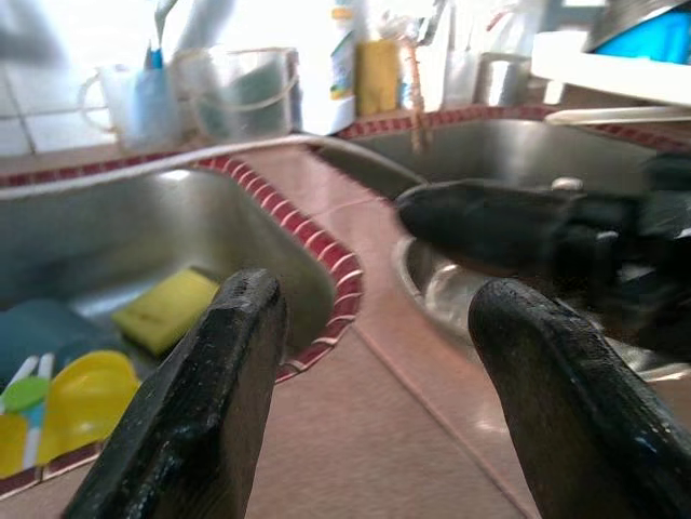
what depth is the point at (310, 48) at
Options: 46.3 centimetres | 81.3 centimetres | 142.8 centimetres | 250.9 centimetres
46.3 centimetres
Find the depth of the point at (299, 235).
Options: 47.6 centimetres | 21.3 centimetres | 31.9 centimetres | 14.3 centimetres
31.9 centimetres
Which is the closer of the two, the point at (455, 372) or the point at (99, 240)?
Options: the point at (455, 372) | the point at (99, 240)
the point at (455, 372)
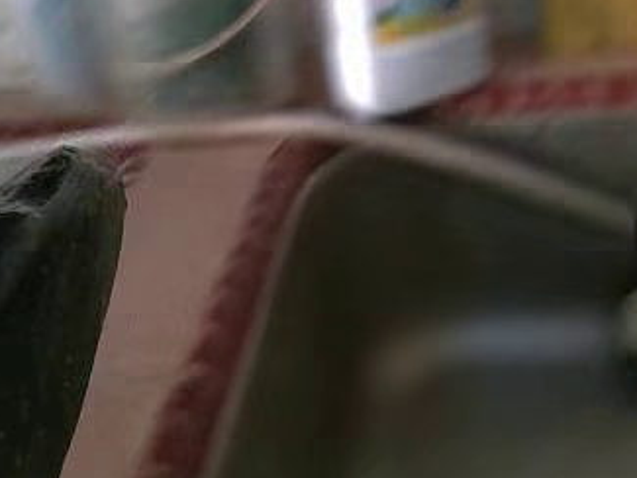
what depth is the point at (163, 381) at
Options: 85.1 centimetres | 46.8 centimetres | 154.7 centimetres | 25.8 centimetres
25.8 centimetres
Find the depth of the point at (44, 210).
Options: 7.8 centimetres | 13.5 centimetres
7.8 centimetres
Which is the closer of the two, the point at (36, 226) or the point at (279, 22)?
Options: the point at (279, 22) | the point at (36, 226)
the point at (36, 226)
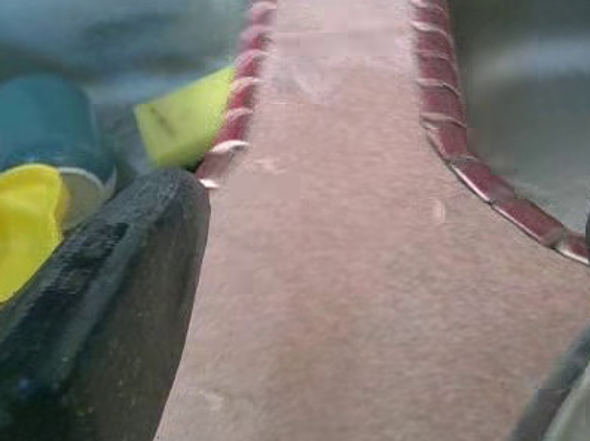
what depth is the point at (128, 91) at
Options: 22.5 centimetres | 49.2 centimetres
49.2 centimetres
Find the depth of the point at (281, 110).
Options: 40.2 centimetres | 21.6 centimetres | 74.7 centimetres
21.6 centimetres
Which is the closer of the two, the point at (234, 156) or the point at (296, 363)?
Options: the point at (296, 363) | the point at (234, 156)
the point at (296, 363)
